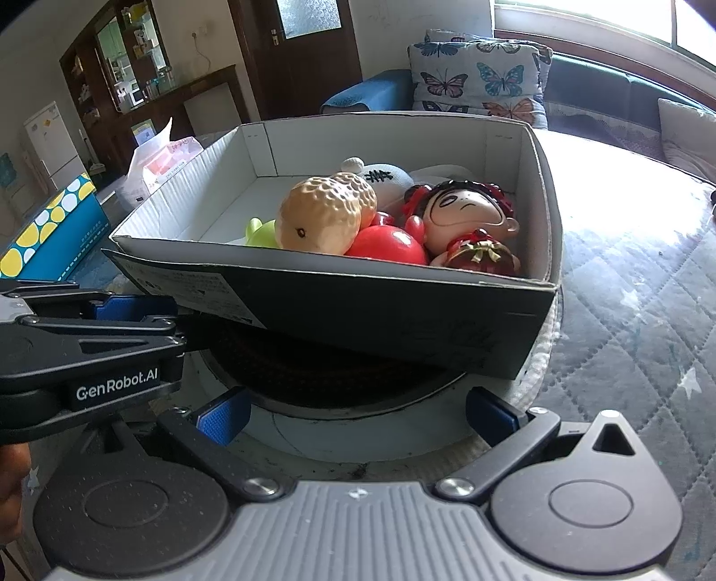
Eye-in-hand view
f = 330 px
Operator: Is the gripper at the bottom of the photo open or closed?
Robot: It is open.
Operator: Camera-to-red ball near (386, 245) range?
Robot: Estimated at 16.1 cm.
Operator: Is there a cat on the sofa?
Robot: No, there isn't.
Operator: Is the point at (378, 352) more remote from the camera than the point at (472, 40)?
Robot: No
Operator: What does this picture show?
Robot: A robot gripper faces an open cardboard box of small colourful toys in a living room with a blue sofa and a quilted cover.
